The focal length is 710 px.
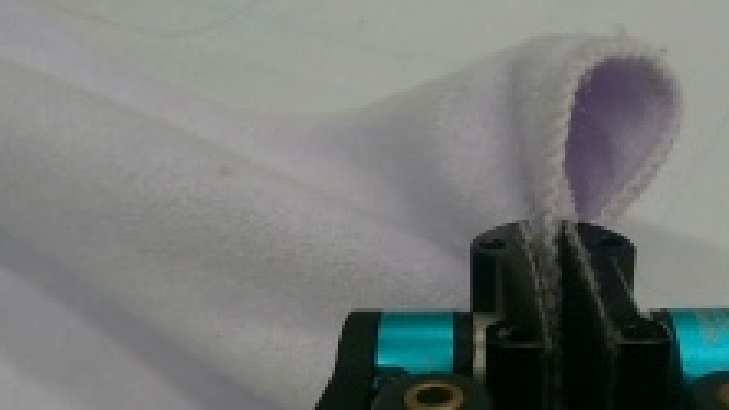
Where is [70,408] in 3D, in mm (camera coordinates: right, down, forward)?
(-74, 52, 191)

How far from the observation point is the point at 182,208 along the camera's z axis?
7.14 inches

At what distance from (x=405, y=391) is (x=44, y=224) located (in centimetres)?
16.6

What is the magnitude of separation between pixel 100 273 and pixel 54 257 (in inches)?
0.78

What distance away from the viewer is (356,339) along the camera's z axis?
0.085 m

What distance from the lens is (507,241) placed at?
0.101 m

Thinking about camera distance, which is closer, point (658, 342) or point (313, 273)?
point (658, 342)

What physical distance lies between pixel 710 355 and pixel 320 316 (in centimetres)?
10.3

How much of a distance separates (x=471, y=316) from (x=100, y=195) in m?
0.138

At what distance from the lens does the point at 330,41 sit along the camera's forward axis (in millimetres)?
283

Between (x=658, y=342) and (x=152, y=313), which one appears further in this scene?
(x=152, y=313)

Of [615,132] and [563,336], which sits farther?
[615,132]

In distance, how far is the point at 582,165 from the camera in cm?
15.2

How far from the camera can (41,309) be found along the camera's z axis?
0.725ft

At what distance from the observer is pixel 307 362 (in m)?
0.164

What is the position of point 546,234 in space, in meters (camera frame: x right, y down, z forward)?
(0.028, 0.004, 0.105)

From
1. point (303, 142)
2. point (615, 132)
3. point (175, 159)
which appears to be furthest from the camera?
point (303, 142)

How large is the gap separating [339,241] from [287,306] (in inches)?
0.81

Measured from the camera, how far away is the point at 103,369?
0.646 feet

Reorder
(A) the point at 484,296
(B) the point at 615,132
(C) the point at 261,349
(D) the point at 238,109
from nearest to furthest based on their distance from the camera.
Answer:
(A) the point at 484,296 < (B) the point at 615,132 < (C) the point at 261,349 < (D) the point at 238,109

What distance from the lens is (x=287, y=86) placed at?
268 millimetres

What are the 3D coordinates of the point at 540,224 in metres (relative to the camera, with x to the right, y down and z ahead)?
(0.027, 0.003, 0.109)
